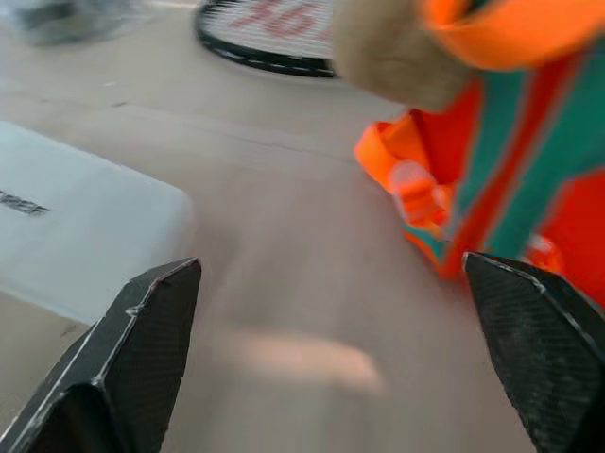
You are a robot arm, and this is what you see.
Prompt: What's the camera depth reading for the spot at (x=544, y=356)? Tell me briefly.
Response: Seen from the camera, the spot at (x=544, y=356) lies at a depth of 69 mm.

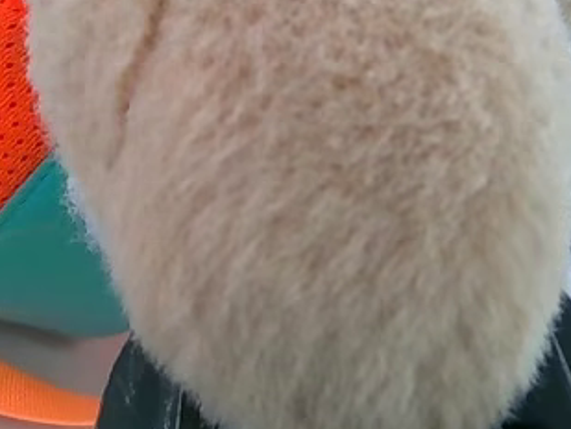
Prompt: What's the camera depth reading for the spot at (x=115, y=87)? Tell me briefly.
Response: Seen from the camera, the spot at (x=115, y=87) lies at a depth of 58 mm.

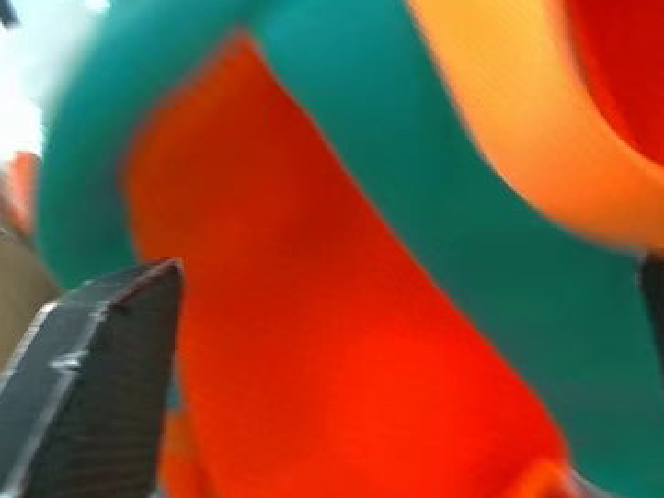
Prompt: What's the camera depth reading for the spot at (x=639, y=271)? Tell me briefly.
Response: Seen from the camera, the spot at (x=639, y=271) lies at a depth of 95 mm.

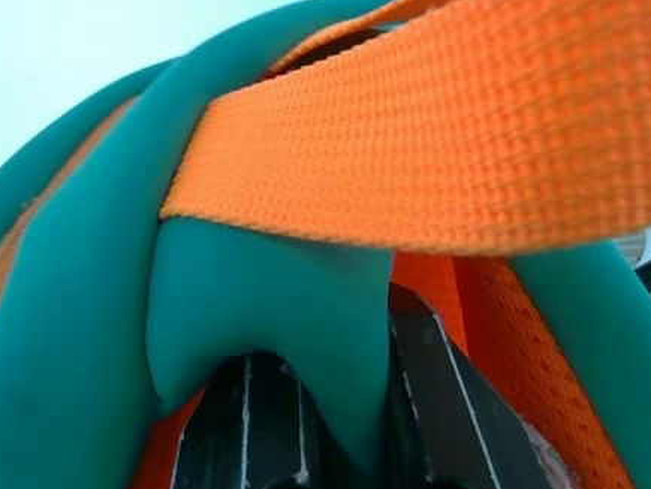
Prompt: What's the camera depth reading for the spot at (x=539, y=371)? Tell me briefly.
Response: Seen from the camera, the spot at (x=539, y=371) lies at a depth of 101 mm.

